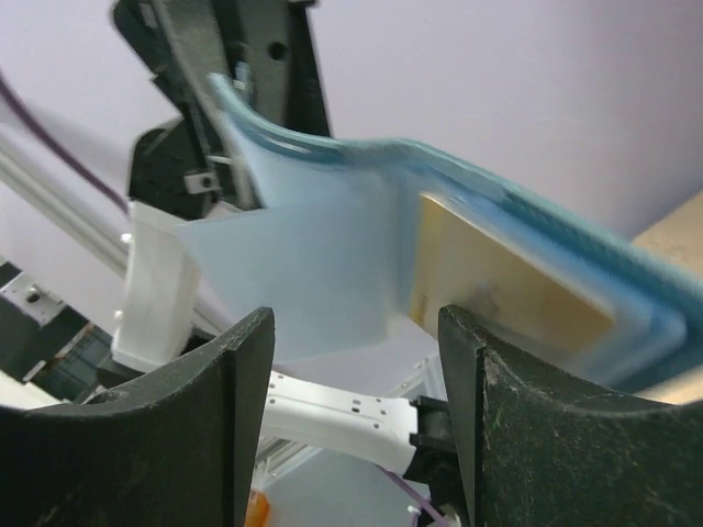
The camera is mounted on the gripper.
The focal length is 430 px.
> the depth at the spot at pixel column 0, row 328?
0.963 metres
> I want to know how far the spot at pixel column 250, row 17 is from the camera.
0.182 metres
> Please report the distance between the lens and the spot at pixel column 414, row 115.
0.593 metres
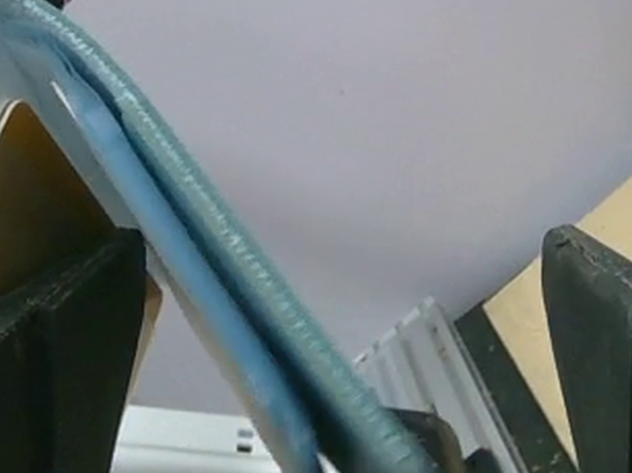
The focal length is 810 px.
> the depth at the spot at pixel column 270, row 95?
0.660 metres
> I want to know how far the spot at pixel column 587, row 116 is from the camera.
0.692 metres
> Please report the distance between the lens and the spot at pixel column 513, row 416.
0.628 metres
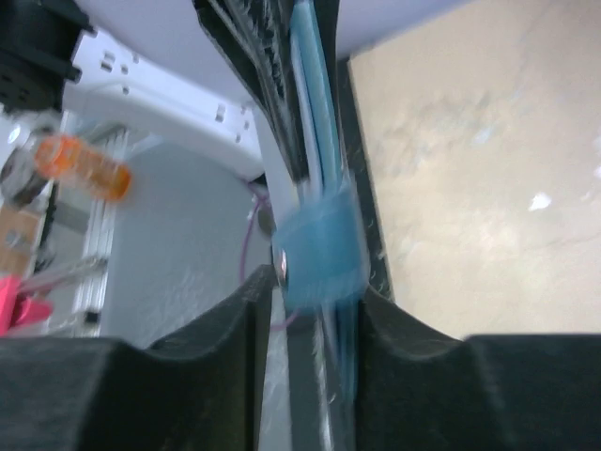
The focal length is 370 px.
> the depth at the spot at pixel column 195, row 254?
0.617 metres
> I want to know how far the spot at pixel column 470, row 341 is from the camera.
0.034 metres
> Please report the distance between the lens and the spot at pixel column 82, row 331.
0.670 metres
